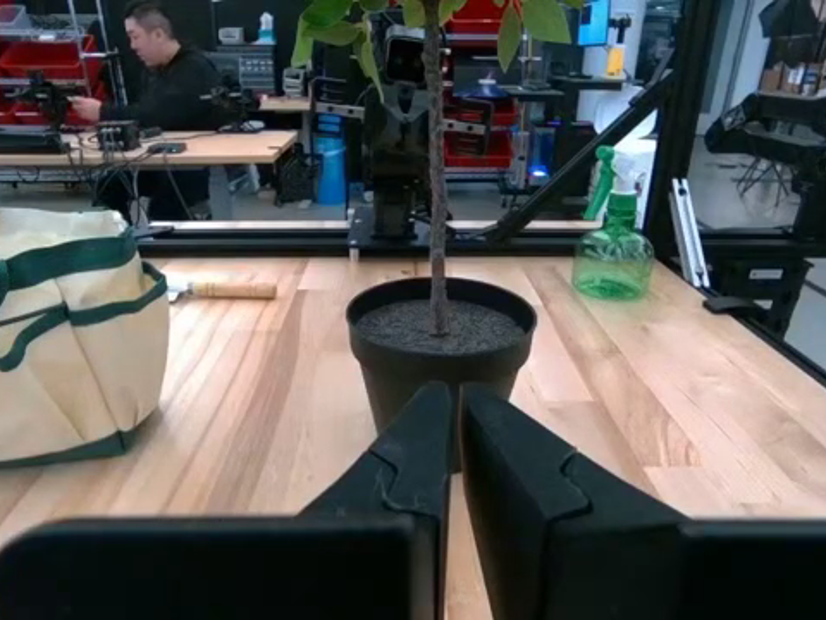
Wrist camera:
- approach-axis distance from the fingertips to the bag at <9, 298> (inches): 8
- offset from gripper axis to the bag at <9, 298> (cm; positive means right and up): (-24, -4)
